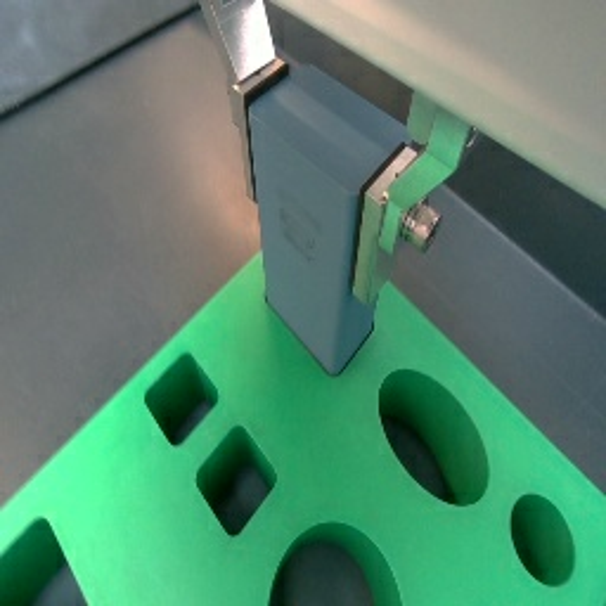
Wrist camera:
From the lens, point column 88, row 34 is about thirty-four centimetres away.
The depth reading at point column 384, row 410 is twenty-one centimetres.
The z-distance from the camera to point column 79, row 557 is fourteen centimetres.
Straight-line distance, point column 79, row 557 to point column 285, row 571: nine centimetres.
